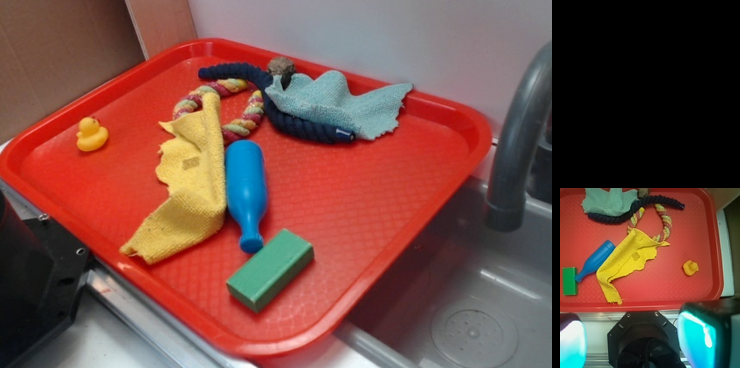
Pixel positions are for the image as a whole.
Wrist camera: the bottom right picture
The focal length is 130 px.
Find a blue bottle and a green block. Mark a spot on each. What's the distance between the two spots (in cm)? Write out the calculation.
Blue bottle: pixel (595, 260), depth ≈ 26.7 cm
Green block: pixel (569, 281), depth ≈ 27.1 cm
Offset in the image plane ≈ 7.0 cm
Depth offset = 27.1 - 26.7 = 0.4 cm
Distance = √(offset in the image plane² + depth offset²) = √(7.0² + 0.4²) = 7.0 cm
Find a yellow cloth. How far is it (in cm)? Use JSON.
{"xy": [625, 260], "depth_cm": 28.3}
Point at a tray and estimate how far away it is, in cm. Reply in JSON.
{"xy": [631, 297], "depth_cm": 28.5}
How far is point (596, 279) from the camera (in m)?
0.28
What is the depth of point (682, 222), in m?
0.30
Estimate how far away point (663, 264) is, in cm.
29.2
